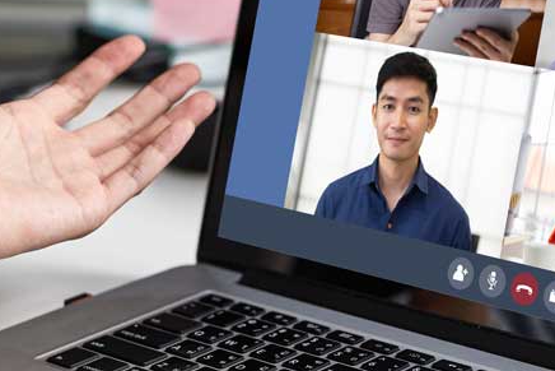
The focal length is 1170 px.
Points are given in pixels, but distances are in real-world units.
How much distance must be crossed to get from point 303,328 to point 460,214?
0.11 meters

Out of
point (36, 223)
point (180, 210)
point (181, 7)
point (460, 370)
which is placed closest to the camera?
point (460, 370)

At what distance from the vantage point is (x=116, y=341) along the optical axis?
2.20 ft

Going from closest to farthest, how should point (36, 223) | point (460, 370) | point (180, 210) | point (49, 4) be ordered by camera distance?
point (460, 370), point (36, 223), point (180, 210), point (49, 4)

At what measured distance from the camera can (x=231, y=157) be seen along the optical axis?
77 cm

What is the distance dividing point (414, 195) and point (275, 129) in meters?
0.11

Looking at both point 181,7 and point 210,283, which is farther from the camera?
point 181,7

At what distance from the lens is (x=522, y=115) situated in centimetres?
67

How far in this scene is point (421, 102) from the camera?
0.70 metres

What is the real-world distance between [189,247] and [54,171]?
14cm

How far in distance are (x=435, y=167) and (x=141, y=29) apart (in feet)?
2.37

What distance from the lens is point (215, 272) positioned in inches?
30.6

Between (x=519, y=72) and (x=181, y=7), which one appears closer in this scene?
(x=519, y=72)

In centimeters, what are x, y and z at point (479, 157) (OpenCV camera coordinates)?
(12, -2, 68)

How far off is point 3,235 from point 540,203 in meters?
0.33

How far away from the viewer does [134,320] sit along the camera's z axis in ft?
2.30

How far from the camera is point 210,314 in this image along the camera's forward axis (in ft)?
2.31

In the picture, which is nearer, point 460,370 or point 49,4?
point 460,370

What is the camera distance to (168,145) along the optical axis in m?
0.81

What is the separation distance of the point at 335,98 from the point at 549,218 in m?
0.16

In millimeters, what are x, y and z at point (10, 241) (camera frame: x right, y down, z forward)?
(-168, 35, 746)

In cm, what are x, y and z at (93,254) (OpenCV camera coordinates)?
(-14, 5, 88)

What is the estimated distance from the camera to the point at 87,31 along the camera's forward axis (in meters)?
1.35
